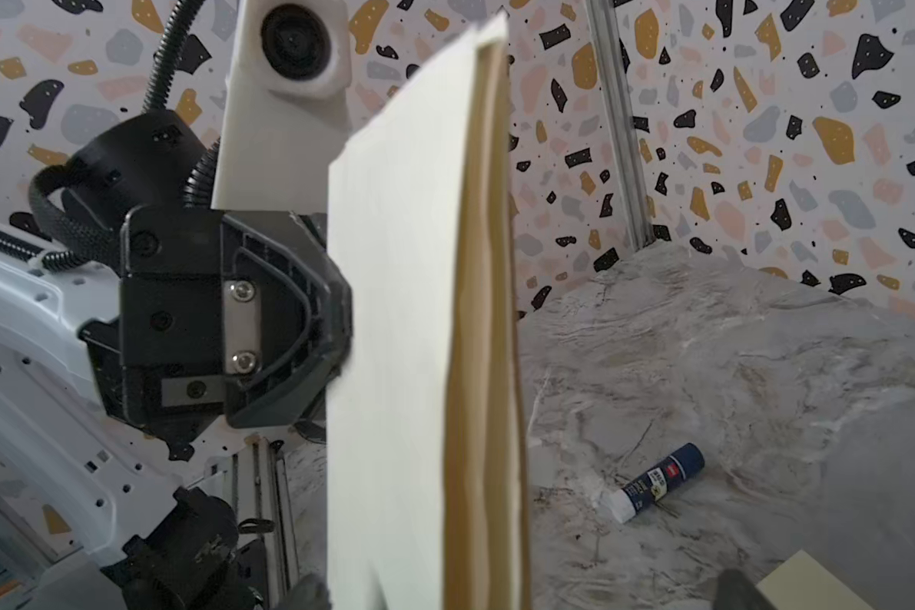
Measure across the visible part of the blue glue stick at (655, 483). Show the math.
True size: about 10.1 cm
Edges: (611, 511), (701, 454)
Size in pixels = sqrt((701 - 611)^2 + (511 - 454)^2) = 107 px
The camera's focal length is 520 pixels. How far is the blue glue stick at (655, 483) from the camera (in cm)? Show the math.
Depth = focal length * true size / size in pixels = 520 * 10.1 / 107 = 49.1 cm
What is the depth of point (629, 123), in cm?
90.9
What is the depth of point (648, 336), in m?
0.711
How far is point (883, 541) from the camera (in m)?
0.399
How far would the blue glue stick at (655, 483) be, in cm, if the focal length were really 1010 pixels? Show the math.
Depth = focal length * true size / size in pixels = 1010 * 10.1 / 107 = 95.3 cm
